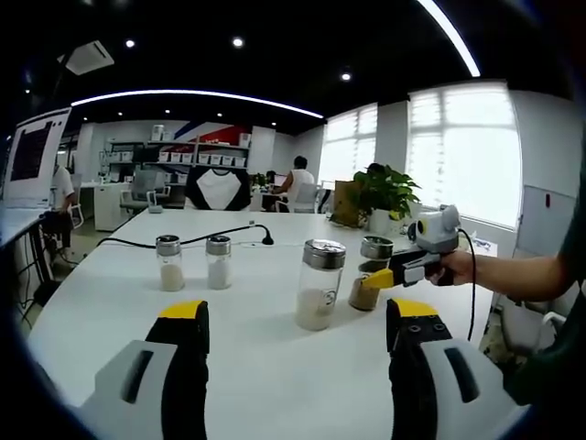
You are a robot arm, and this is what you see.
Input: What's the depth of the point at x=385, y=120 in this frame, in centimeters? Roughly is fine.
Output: The point at x=385, y=120 sits about 263 cm away.
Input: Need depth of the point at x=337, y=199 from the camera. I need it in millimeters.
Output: It's 1111 mm away.
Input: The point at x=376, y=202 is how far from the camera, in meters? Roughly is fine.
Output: I'd say 0.93 m.
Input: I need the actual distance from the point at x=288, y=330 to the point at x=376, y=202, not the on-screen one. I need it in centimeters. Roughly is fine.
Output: Looks like 84 cm.
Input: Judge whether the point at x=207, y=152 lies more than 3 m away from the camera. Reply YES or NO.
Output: YES
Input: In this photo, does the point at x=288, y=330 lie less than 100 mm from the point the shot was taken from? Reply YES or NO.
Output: NO
